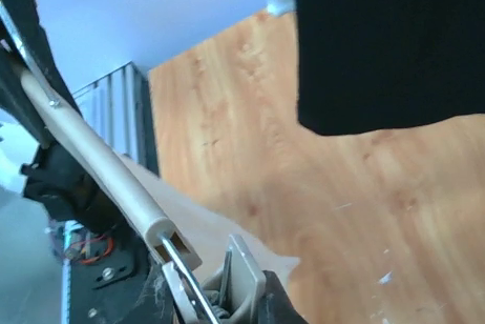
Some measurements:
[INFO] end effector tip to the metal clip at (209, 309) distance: 41mm
